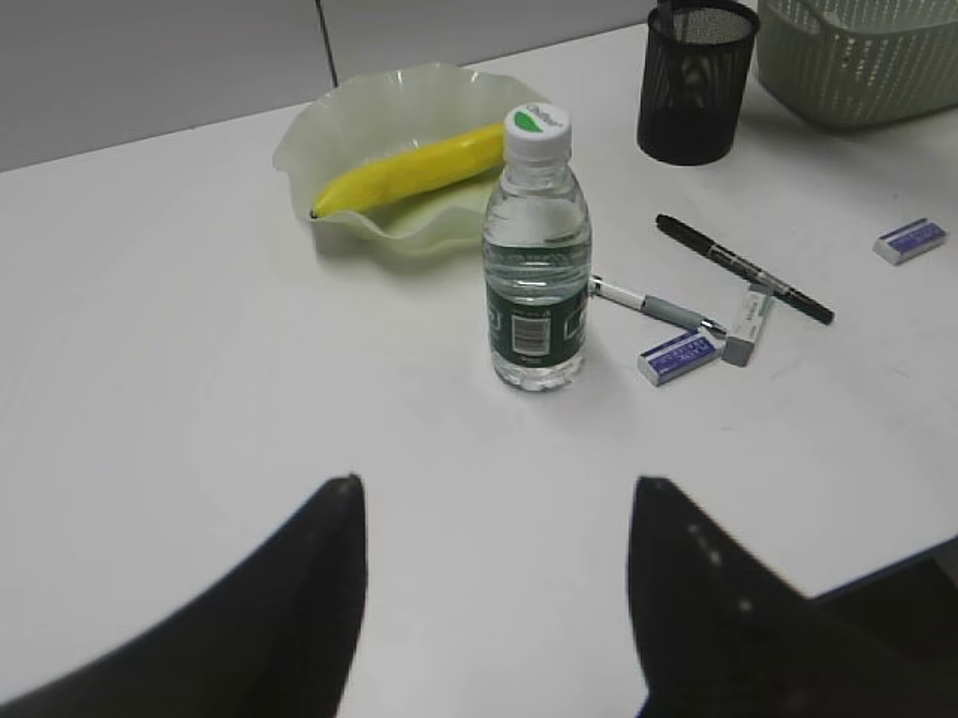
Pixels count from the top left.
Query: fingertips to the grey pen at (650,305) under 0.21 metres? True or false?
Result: False.
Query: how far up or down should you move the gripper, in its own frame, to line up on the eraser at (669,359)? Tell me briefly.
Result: Move the gripper 0.099 metres down.
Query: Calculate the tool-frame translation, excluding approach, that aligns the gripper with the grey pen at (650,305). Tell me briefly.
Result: Shift 0.106 metres right and 0.081 metres down.
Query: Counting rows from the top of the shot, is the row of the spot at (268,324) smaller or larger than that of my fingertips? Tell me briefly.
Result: The row number is smaller for the spot at (268,324).
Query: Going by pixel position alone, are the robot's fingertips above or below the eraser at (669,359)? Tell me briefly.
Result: The robot's fingertips appear below the eraser at (669,359) in the shot.
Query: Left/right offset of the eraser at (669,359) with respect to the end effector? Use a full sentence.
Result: I need to move sideways to line up with the eraser at (669,359), and the move is 0.110 metres right.
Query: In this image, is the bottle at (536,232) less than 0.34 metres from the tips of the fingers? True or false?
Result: True.
